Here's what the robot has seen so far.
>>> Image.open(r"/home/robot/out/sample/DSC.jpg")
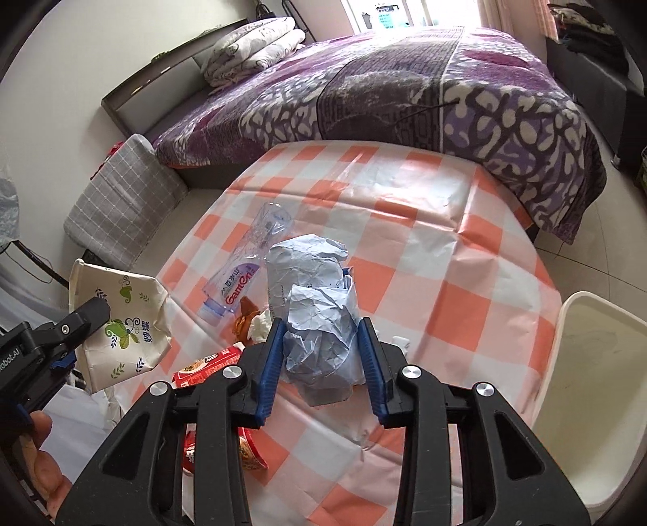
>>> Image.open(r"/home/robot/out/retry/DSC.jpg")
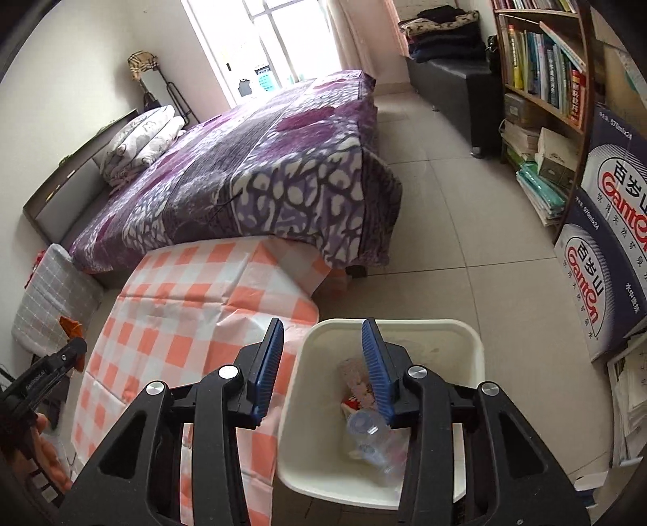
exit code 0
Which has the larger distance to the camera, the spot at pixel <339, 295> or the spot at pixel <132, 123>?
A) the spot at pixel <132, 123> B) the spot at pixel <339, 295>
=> A
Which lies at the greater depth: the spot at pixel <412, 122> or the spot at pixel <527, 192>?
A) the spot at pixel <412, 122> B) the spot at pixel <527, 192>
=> A
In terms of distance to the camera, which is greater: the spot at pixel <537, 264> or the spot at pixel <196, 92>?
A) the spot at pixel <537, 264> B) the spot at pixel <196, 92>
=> B
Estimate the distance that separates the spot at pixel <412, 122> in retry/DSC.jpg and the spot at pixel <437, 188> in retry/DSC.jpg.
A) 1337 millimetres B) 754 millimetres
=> B
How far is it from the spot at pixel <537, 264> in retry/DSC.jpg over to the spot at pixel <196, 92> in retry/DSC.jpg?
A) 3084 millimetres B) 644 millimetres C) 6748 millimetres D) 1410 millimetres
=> A
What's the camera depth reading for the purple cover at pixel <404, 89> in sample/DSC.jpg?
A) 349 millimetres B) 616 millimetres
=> A
